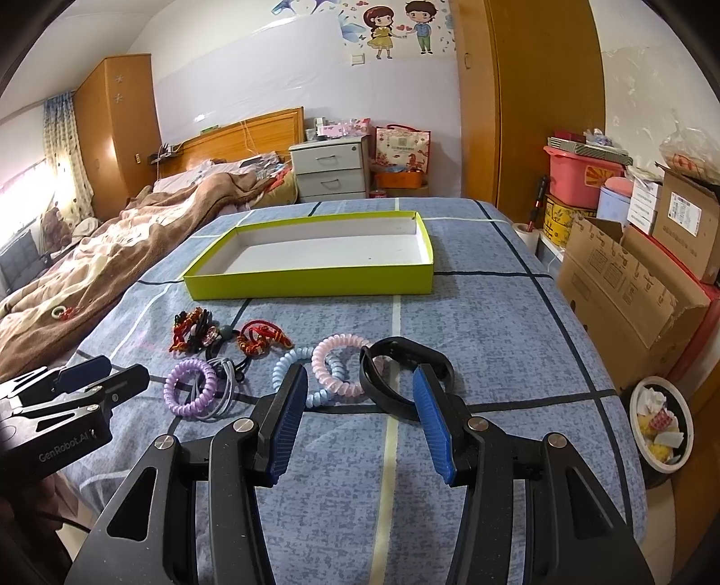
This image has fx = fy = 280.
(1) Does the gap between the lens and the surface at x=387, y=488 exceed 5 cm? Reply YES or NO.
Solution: YES
